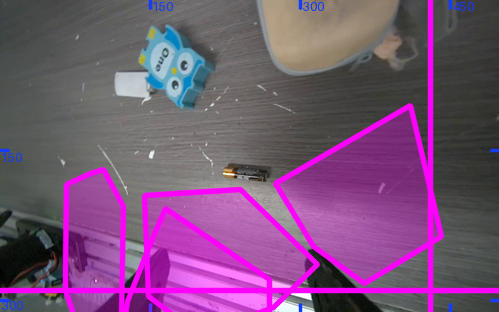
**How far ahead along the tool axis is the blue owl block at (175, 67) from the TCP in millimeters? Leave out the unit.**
120

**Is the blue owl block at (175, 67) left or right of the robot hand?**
left

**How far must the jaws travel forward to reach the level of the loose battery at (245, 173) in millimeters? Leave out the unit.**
79

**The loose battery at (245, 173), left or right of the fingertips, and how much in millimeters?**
8 to the right

